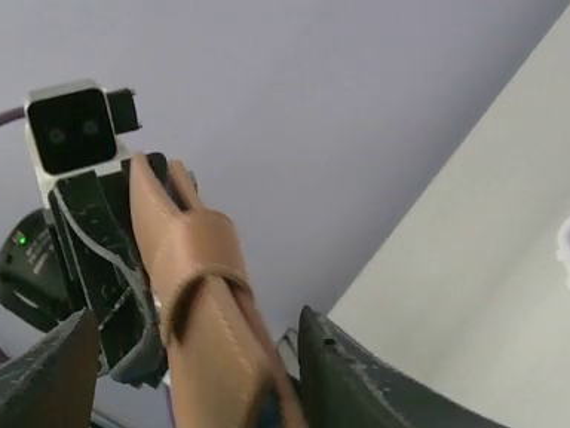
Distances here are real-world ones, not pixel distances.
Compute the norm of the vector from the spot at (x=451, y=407) to the spot at (x=233, y=92).

Around 78.8 centimeters

Compare the depth of the spot at (x=158, y=134) and the spot at (x=545, y=149); which is closer to the camera?

The spot at (x=545, y=149)

What's the front-to-back distance from the spot at (x=451, y=407) to the spot at (x=348, y=217), relative to the camera?

Around 83.3 centimeters

How far is the spot at (x=158, y=134) from the spot at (x=294, y=195)?

Around 22.4 centimeters

Is the spot at (x=538, y=228) nearer to the camera than the spot at (x=233, y=92), or the other way round?

The spot at (x=538, y=228)

the depth at the spot at (x=294, y=195)?

Around 89.6 centimeters

